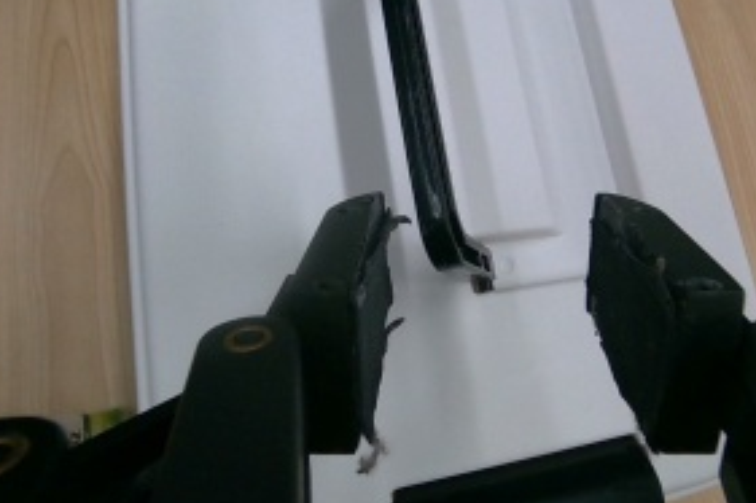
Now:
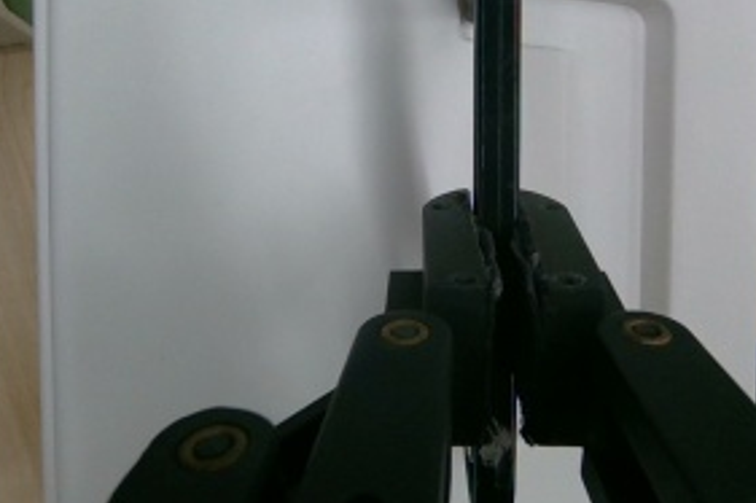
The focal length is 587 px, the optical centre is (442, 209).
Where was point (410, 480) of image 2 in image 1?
on the gripper
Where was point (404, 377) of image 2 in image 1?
on the gripper
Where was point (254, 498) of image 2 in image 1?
on the gripper
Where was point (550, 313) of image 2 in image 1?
on the gripper
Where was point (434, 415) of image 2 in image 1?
on the gripper
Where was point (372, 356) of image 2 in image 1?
on the gripper
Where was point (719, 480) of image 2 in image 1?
on the gripper
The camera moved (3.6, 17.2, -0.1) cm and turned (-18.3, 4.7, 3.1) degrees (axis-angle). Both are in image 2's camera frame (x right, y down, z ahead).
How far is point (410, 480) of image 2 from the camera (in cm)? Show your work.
In image 1: it moves with the camera, so can't triangulate
Depth by eye ≈ 5.1 cm
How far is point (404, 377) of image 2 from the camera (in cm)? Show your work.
In image 1: it moves with the camera, so can't triangulate
Depth by eye ≈ 6.4 cm
